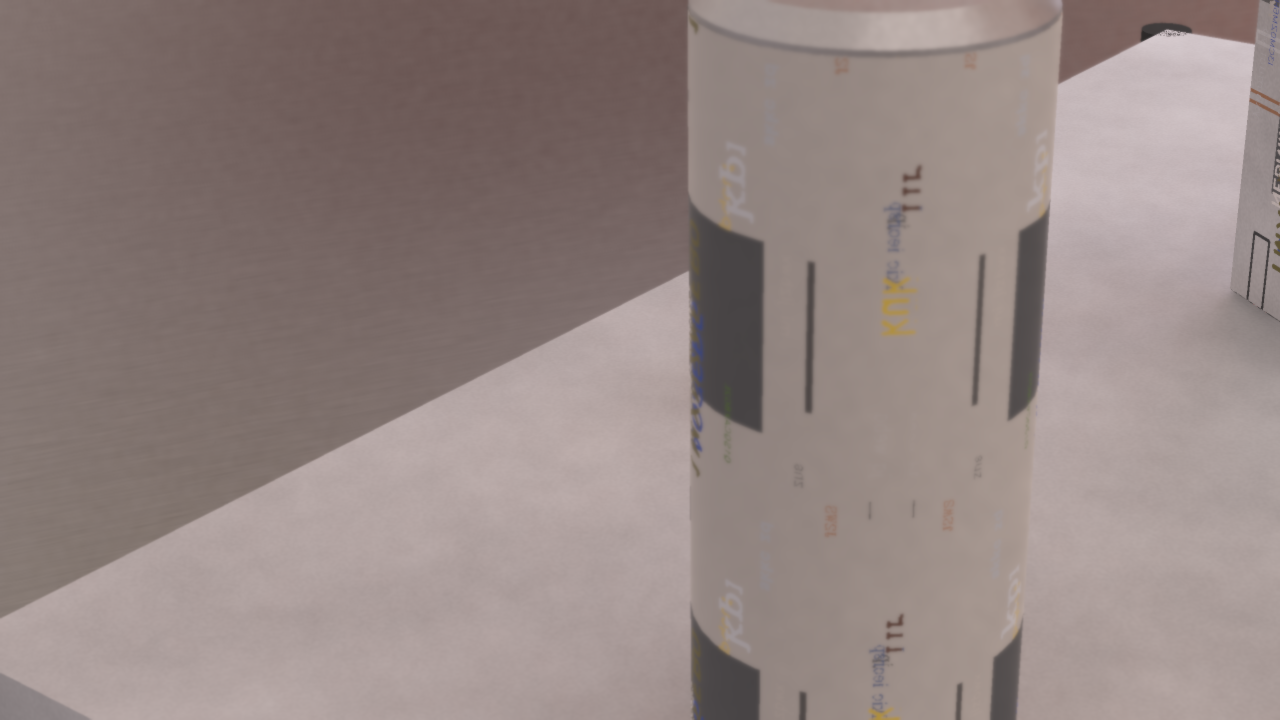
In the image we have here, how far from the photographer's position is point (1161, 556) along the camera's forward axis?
434 mm

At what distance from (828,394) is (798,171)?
0.033m

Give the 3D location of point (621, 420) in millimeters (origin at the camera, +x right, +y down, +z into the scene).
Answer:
(-4, 13, 493)

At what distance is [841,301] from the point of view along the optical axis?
0.310 meters

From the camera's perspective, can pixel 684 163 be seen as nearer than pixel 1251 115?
No

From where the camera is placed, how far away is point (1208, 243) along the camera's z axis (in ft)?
1.921

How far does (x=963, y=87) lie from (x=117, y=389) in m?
1.557

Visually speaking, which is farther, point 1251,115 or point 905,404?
point 1251,115

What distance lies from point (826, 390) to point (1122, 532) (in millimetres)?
148

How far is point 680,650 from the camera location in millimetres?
405

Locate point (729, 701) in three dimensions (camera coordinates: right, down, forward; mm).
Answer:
(14, 53, 348)

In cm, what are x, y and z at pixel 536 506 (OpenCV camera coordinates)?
(-2.1, 3.0, 45.6)

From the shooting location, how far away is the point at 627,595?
0.423 meters

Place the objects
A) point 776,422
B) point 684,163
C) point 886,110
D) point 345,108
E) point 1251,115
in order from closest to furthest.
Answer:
point 886,110, point 776,422, point 1251,115, point 684,163, point 345,108

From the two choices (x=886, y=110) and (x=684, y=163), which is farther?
(x=684, y=163)

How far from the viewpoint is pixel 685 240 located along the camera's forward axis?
2.068 meters

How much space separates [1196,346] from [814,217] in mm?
244

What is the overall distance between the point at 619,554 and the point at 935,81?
0.165 m

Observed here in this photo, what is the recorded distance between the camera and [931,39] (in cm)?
29.6

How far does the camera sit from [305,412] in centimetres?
174.1

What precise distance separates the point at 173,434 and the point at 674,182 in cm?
68.0

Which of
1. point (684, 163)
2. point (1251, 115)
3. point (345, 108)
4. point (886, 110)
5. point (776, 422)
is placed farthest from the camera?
point (345, 108)

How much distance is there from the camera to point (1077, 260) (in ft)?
1.889
